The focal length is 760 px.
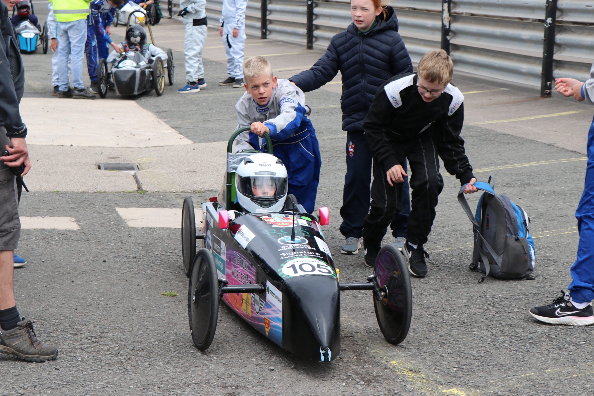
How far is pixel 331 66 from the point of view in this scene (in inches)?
221

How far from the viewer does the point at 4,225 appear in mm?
3704

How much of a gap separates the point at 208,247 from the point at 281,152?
867mm

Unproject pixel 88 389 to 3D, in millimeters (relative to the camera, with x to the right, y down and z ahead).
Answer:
(-972, 894, 3536)

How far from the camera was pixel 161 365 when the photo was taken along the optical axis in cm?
381

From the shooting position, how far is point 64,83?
12.2 metres

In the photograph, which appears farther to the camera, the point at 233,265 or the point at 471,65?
the point at 471,65

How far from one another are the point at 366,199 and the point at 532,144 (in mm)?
4126

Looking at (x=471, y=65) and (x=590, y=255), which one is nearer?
(x=590, y=255)

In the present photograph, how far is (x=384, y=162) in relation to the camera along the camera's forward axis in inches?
197

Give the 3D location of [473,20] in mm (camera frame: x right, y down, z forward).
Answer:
(2996, -3016, 12796)

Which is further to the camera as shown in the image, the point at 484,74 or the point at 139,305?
the point at 484,74

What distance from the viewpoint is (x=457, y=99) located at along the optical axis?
5.03 m

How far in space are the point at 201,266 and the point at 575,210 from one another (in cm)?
363

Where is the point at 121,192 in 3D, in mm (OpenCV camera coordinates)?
(-1716, -51, 7382)

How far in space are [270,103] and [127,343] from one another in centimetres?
194

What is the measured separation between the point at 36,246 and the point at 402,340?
3.10 metres

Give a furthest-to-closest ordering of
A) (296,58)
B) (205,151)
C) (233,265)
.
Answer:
1. (296,58)
2. (205,151)
3. (233,265)

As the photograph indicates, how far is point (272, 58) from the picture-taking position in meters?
16.2

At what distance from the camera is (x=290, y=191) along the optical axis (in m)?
5.36

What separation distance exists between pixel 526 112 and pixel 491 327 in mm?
6900

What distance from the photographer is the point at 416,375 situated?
3749 millimetres

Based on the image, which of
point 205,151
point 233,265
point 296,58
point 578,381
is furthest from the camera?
point 296,58
